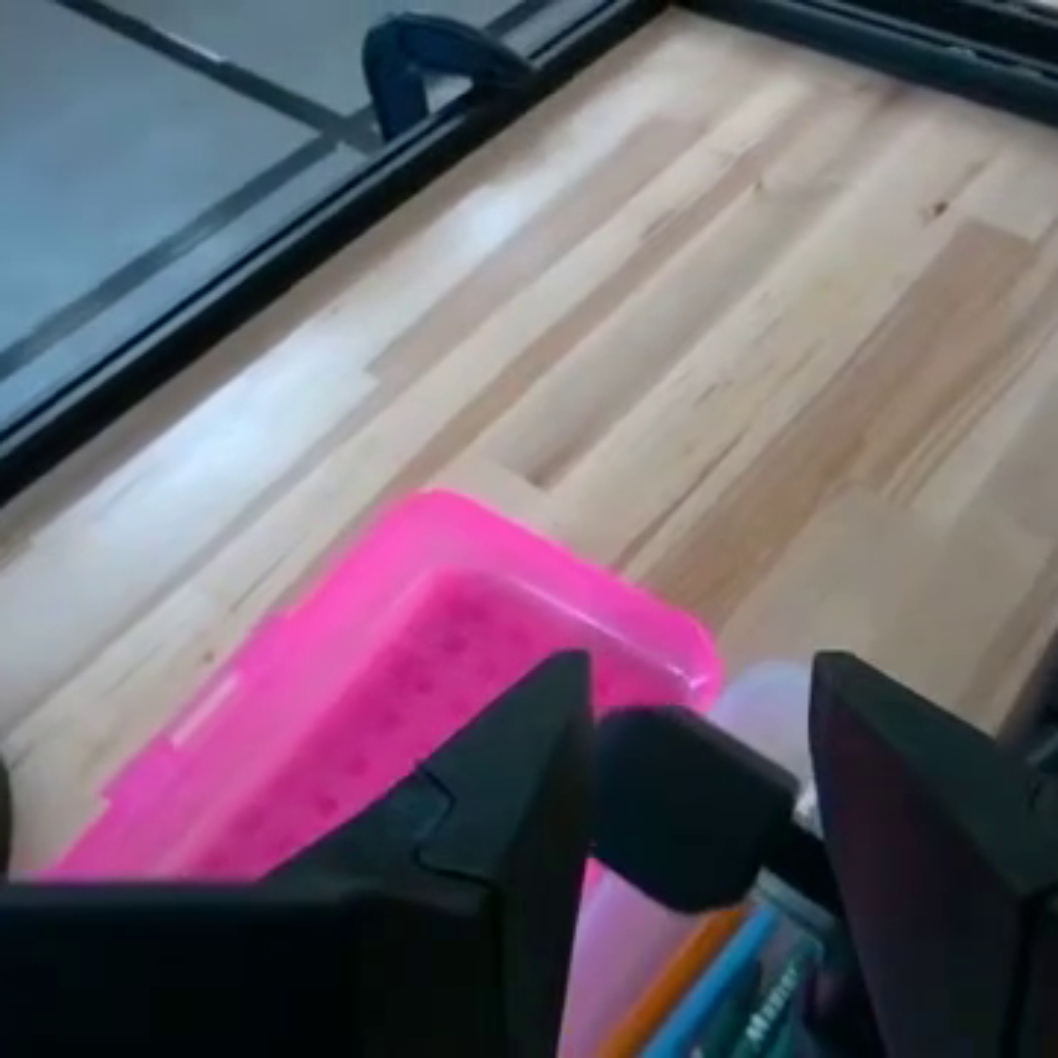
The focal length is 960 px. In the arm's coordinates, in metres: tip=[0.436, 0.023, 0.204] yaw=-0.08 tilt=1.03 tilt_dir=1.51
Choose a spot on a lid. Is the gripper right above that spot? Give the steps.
Lid: pixel (418, 692)
Spot straight below the gripper: (699, 900)
Offset right in the picture ≈ -0.090 m
Offset up in the picture ≈ 0.113 m
Picture right, in the arm's axes = (cos(yaw), sin(yaw)) = (cos(-0.08), sin(-0.08)) = (0.997, -0.080)
Picture up, in the arm's axes = (-sin(yaw), cos(yaw)) = (0.080, 0.997)
Move = offset right × picture right + offset up × picture up = -0.090 × (0.997, -0.080) + 0.113 × (0.080, 0.997) = (-0.081, 0.120) m
Target = tip + move = (0.436, 0.023) + (-0.081, 0.120) = (0.355, 0.143) m
Length of the move = √((-0.081)² + 0.120²) = 0.145 m
Lined up (within 0.02 m)? 0.145 ≥ 0.02, so no
